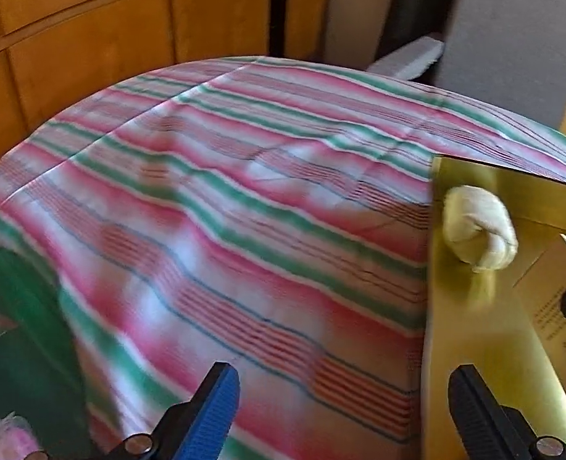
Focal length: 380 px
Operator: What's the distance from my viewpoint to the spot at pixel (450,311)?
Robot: 24.5 centimetres
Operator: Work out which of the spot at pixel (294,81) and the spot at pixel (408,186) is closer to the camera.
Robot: The spot at pixel (408,186)
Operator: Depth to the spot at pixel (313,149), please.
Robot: 41.0 centimetres
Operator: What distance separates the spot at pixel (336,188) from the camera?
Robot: 35.7 centimetres
